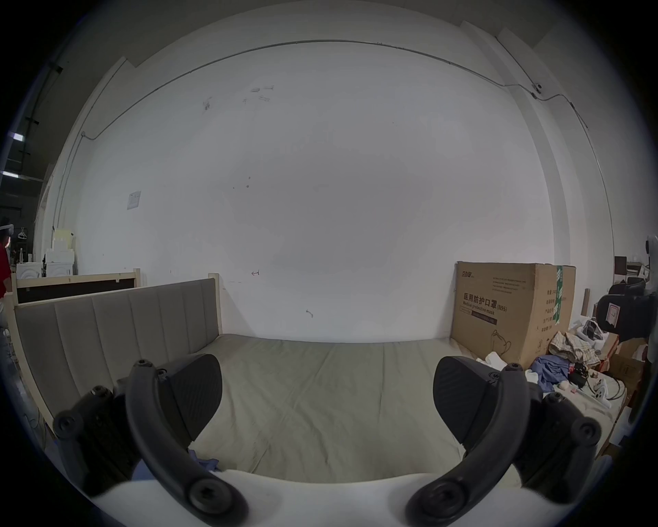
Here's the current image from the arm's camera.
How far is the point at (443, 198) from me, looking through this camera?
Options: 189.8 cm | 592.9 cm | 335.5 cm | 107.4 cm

107.4 cm

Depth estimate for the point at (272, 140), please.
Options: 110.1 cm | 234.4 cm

110.1 cm

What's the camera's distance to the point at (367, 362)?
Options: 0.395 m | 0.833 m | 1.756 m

0.833 m

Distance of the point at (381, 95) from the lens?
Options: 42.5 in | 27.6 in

42.5 in

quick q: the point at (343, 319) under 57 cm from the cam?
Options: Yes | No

No

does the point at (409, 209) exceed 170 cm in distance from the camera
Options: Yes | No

No

